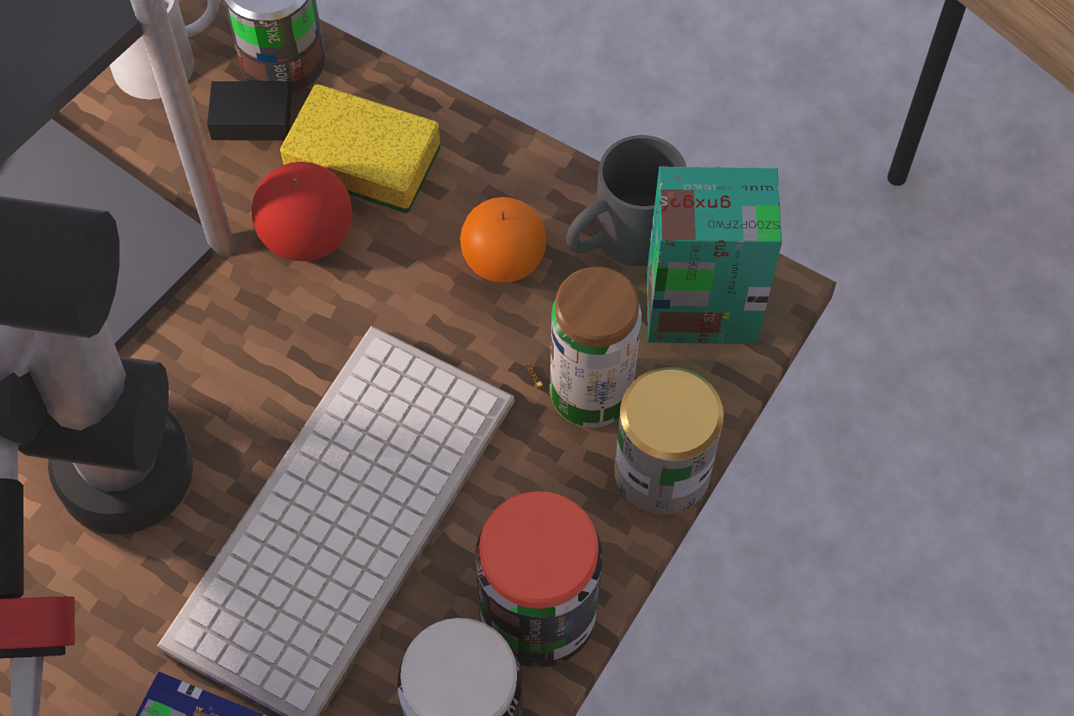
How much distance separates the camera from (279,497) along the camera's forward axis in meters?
1.326

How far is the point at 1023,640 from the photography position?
2.255 meters

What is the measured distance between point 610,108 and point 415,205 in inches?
47.82

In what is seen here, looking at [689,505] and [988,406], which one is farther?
[988,406]

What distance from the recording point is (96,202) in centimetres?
144.5

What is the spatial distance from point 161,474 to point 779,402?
4.126 ft

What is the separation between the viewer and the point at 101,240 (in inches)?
42.64

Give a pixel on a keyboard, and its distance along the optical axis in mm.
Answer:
(337,527), 1315 mm

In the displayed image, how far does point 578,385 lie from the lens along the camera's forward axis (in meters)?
1.301

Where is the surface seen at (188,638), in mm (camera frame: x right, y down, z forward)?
(-252, 203, 1272)

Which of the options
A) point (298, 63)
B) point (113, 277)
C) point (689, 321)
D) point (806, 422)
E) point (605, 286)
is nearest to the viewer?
point (113, 277)

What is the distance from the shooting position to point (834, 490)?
7.710ft

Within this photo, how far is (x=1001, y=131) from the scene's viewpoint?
2.615 metres

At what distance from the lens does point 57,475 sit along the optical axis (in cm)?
131.1

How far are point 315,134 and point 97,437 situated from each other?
0.358 metres

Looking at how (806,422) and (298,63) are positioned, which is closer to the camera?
(298,63)

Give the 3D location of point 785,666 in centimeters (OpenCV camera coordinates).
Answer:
(31.7, 39.4, 223.8)

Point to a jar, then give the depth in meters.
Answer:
(593, 345), 1.246 meters

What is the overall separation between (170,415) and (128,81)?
0.326m
